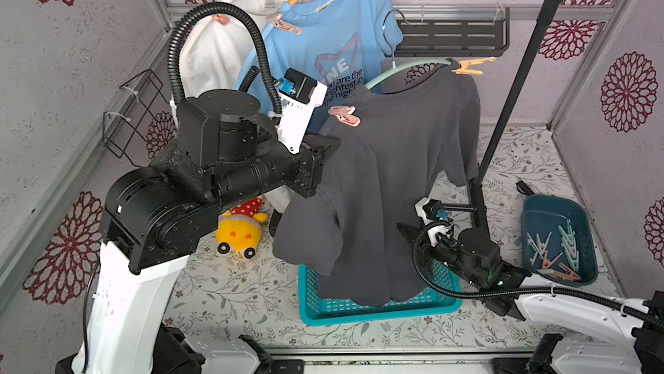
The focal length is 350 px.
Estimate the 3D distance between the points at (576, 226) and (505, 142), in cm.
34.9
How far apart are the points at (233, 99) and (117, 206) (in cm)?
13.7
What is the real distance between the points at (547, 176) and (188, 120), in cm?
106.3
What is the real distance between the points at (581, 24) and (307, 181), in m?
0.967
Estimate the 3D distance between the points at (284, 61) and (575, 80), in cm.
93.3
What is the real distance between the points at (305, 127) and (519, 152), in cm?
93.9
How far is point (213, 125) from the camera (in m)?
0.315
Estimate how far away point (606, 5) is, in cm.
95.1
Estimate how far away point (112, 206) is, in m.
0.312
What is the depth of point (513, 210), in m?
1.029
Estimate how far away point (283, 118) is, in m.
0.408
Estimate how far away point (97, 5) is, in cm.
72.4
